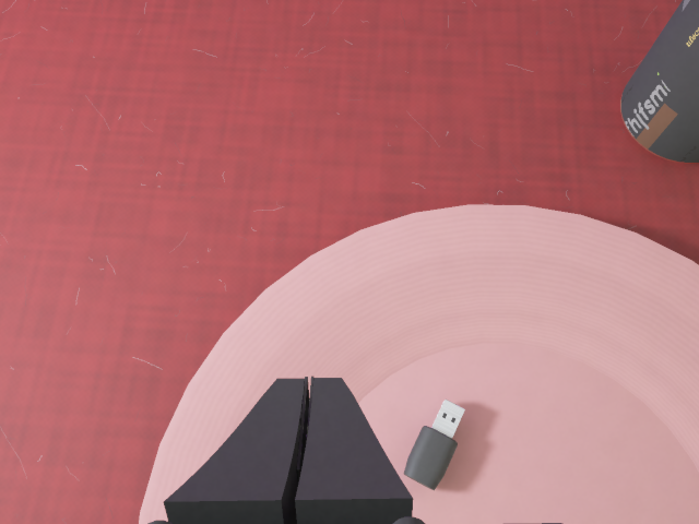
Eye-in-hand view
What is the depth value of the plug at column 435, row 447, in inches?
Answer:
8.5in
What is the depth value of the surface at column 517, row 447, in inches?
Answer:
8.9in
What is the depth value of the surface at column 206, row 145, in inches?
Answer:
11.0in
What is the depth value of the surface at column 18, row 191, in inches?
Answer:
10.7in
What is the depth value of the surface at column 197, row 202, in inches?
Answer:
10.6in
